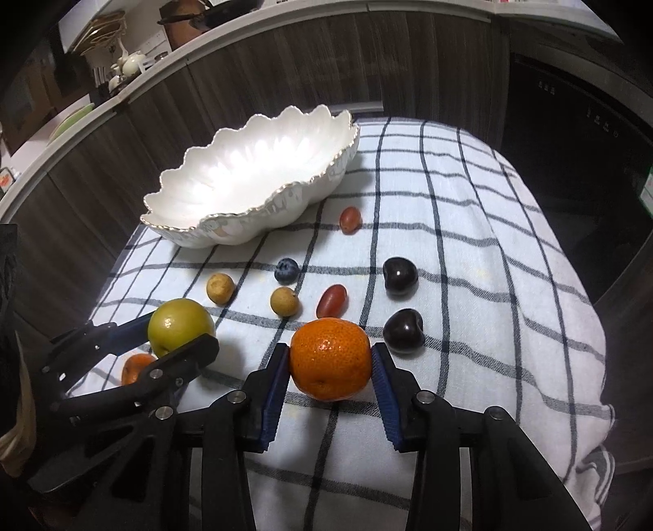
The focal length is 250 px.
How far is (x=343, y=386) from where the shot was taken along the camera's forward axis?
4.26 inches

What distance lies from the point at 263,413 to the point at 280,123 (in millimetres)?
400

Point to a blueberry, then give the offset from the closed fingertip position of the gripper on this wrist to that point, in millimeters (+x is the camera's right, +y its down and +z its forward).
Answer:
(287, 271), offset (-36, -46, 76)

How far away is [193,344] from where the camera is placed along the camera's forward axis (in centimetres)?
12.0

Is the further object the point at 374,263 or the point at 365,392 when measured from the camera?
the point at 374,263

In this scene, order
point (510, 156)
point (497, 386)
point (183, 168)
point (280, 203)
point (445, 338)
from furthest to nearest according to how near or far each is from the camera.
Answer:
point (510, 156)
point (183, 168)
point (280, 203)
point (445, 338)
point (497, 386)

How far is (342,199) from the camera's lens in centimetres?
26.4

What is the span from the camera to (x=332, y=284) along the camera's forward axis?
0.202 metres

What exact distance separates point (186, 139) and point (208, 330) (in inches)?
38.06

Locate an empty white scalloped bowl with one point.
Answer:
(253, 180)

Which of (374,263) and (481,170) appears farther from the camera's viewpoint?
(481,170)

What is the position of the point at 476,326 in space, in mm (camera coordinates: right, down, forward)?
(101, 30, 151)

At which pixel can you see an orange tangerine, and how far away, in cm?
(331, 358), 10.7 cm

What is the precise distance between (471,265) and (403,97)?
0.682m

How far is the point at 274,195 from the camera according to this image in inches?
6.94

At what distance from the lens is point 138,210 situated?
0.787 metres

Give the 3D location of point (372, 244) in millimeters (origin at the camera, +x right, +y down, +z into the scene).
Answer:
(37, -34, 218)

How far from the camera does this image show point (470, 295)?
16.5 cm

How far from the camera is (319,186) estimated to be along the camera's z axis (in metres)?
0.207

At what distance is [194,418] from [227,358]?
12.2 cm
